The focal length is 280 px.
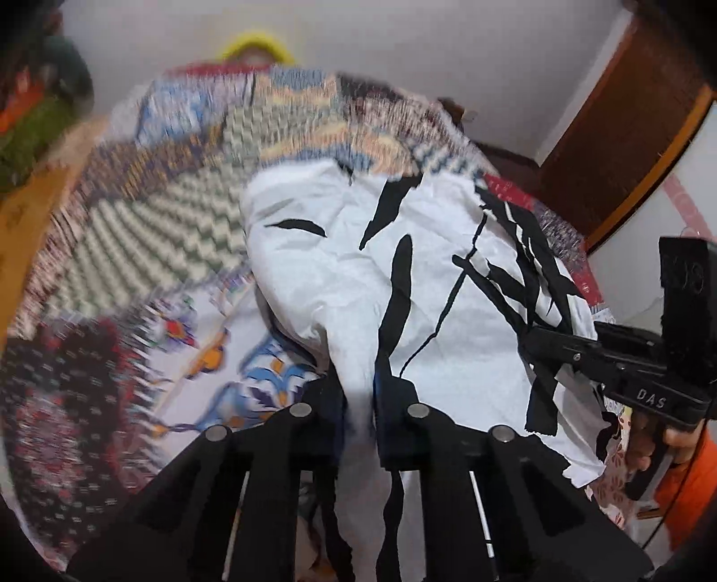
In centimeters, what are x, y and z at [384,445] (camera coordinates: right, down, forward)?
(0.7, 4.5, 6.9)

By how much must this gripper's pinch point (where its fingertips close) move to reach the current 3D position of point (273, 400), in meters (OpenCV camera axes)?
(-0.048, 0.028, 0.010)

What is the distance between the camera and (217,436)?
6.3 cm

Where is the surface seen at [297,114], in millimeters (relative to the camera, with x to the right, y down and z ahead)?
(-103, -292, 384)

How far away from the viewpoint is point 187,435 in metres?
0.125

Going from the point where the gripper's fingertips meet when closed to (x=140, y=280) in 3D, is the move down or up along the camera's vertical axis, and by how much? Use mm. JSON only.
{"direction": "up", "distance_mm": 43}

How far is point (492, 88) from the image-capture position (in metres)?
1.222

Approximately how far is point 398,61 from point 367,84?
91.1cm

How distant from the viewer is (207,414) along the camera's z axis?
13.3 centimetres

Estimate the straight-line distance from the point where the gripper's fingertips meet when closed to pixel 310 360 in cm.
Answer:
4.3

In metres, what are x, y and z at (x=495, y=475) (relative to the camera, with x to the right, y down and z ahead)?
(0.035, 0.047, 0.052)

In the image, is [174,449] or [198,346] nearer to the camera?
[174,449]

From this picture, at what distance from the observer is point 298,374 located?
0.154 metres

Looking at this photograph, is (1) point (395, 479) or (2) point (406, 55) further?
(2) point (406, 55)

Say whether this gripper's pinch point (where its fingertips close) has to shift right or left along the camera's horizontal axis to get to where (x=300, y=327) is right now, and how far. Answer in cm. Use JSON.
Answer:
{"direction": "left", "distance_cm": 2.4}

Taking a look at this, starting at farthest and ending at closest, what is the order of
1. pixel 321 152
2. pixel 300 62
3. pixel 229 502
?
1. pixel 300 62
2. pixel 321 152
3. pixel 229 502

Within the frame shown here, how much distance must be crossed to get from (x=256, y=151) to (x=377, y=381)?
0.344 meters

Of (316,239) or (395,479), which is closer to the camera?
(395,479)

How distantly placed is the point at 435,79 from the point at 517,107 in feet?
2.315

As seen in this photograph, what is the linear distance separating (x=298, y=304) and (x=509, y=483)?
10.1cm

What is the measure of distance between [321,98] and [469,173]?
1.114 feet

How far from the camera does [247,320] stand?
0.168 m

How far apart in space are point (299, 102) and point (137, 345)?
1.568 feet

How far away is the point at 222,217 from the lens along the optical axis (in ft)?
0.701

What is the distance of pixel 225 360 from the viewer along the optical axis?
152 millimetres

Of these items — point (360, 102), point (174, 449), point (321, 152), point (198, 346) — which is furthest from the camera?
point (360, 102)

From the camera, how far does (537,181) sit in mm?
1747
